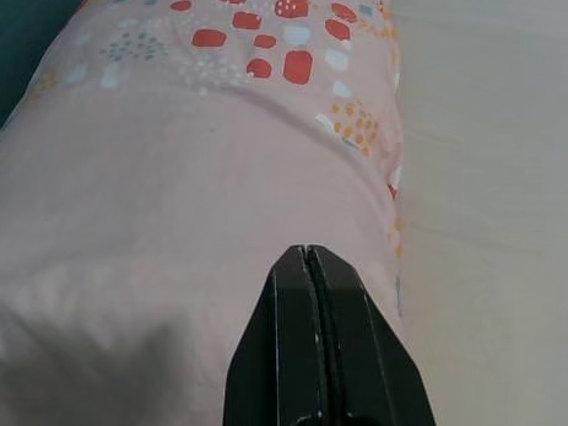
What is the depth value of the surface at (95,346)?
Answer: 27.3 cm
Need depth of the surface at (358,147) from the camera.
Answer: 38.2 cm
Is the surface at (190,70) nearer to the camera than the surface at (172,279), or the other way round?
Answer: The surface at (172,279)
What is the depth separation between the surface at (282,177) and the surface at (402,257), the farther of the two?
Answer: 8.0 cm
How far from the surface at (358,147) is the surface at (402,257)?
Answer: 10.2 cm
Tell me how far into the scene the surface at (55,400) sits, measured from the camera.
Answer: 29.5 cm
